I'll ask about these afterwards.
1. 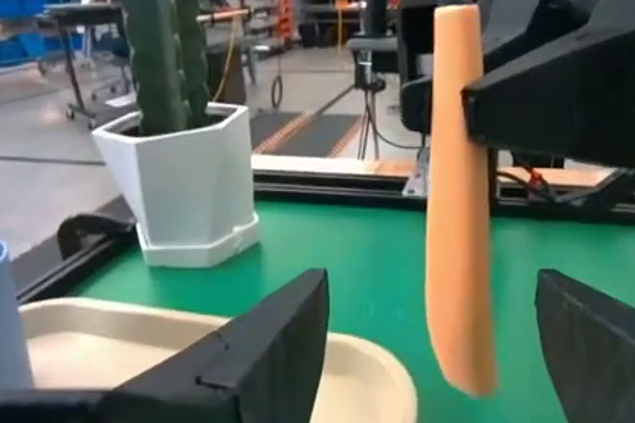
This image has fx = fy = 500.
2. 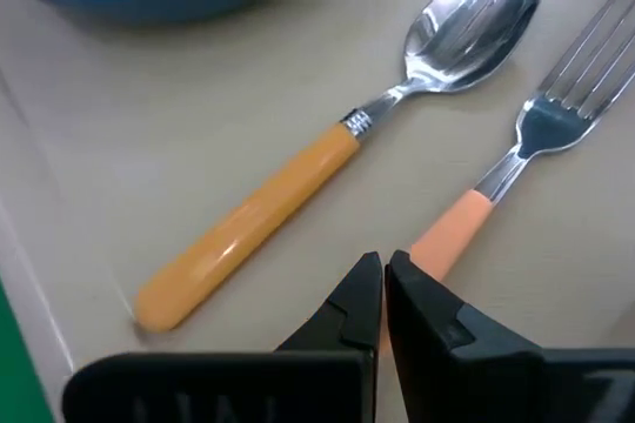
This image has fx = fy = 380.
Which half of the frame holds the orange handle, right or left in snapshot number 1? right
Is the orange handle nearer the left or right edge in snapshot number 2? left
